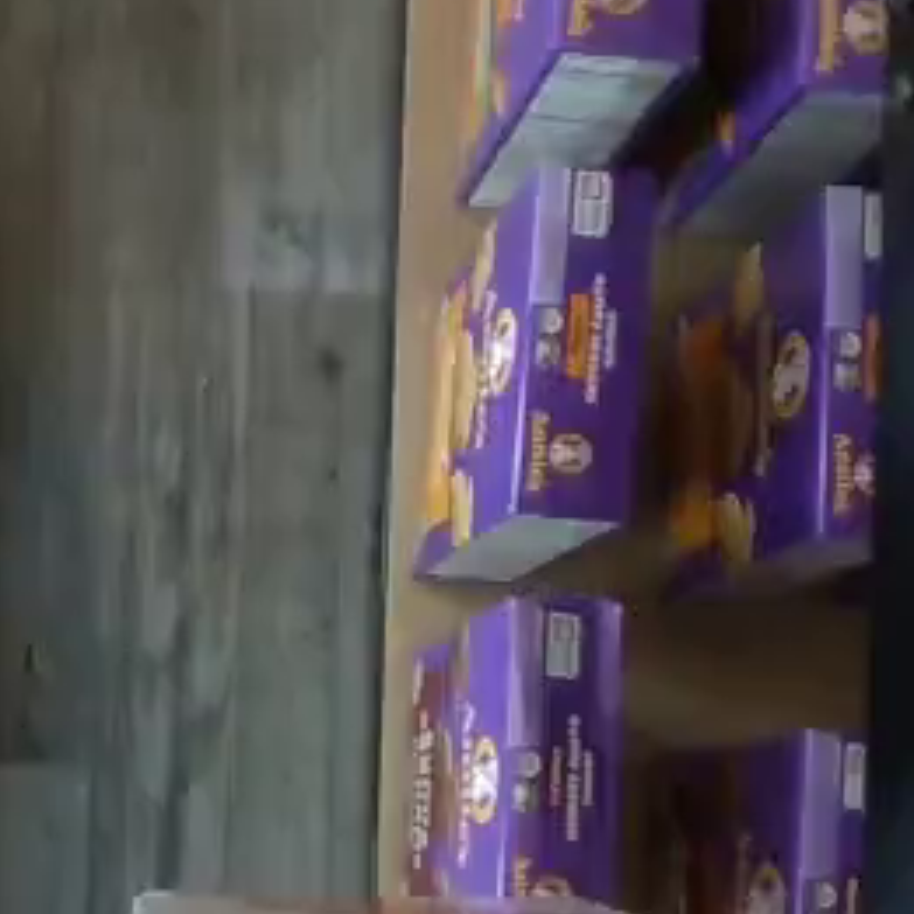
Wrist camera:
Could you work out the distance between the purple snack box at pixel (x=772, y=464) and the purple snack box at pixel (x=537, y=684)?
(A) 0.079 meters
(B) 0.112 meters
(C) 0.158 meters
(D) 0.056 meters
(C) 0.158 meters
